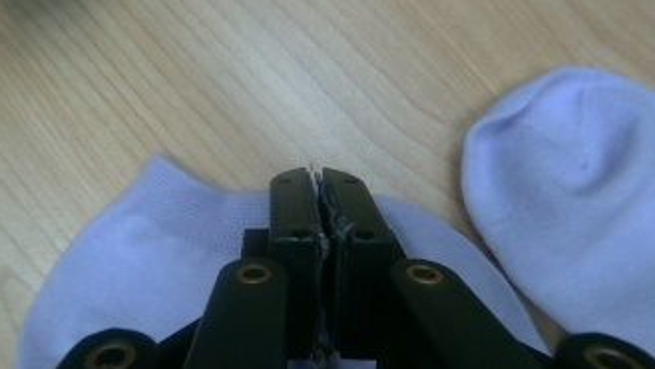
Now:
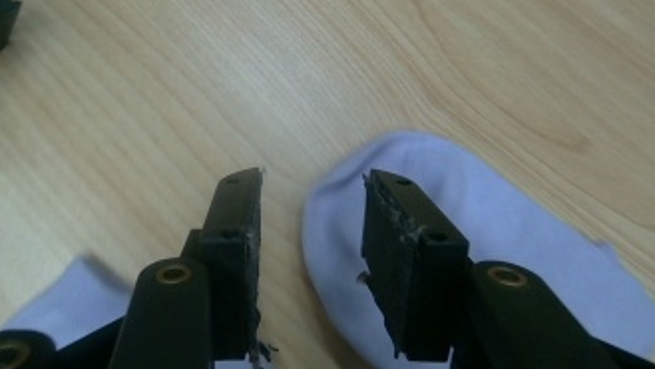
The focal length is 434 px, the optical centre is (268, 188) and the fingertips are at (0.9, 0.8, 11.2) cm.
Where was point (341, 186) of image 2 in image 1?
[504, 127]
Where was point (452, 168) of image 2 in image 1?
[644, 110]
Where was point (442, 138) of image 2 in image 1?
[623, 78]
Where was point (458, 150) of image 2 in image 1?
[646, 91]
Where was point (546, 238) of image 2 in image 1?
out of view
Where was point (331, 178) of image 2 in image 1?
[491, 118]
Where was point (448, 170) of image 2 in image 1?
[640, 111]
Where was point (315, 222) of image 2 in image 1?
[476, 166]
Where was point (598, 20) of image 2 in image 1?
out of view
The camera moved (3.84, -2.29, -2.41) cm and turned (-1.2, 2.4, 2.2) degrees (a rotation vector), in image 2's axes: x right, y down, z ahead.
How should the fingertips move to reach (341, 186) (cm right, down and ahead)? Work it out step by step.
In image 1: (504, 127)
Lens distortion: small
With the camera's turn undone = (504, 127) rotated by (1.2, -2.4, -2.2) degrees = (479, 111)
Parallax in x = 479 - 341 = 138 px
Pixels from centre = 479 - 268 = 211 px
Depth = (focal length × move right - pixels from centre × move ahead) / parallax = (434 × 3.84 - 211 × (-2.41)) / 138 = (1666.56 - (-508.51)) / 138 = 2175.07 / 138 = 15.8 cm
Right of the camera = (x - centre x) × depth / focal length = (341 - 268) × 15.8 / 434 = 2.7 cm
Down from the camera = (y - centre y) × depth / focal length = (186 - 188) × 15.8 / 434 = -0.1 cm
From the fingertips = (right, down, depth) - fingertips = (2.7, -0.1, 15.8) - (0.9, 0.8, 11.2) = (1.8, -0.9, 4.6) cm
If I closed now, would that point be between the fingertips? no
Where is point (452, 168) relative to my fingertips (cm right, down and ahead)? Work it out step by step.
In image 1: (644, 110)
Lens distortion: small
With the camera's turn undone = (644, 110) rotated by (1.2, -2.4, -2.2) degrees = (611, 90)
Parallax in x = 611 - 452 = 159 px
Pixels from centre = 611 - 268 = 343 px
Depth = (focal length × move right - pixels from centre × move ahead) / parallax = (434 × 3.84 - 343 × (-2.41)) / 159 = (1666.56 - (-826.63)) / 159 = 2493.19 / 159 = 15.7 cm
Right of the camera = (x - centre x) × depth / focal length = (452 - 268) × 15.7 / 434 = 6.7 cm
Down from the camera = (y - centre y) × depth / focal length = (168 - 188) × 15.7 / 434 = -0.7 cm
From the fingertips = (right, down, depth) - fingertips = (6.7, -0.7, 15.7) - (0.9, 0.8, 11.2) = (5.8, -1.5, 4.5) cm
If I closed now, would that point be between the fingertips? no
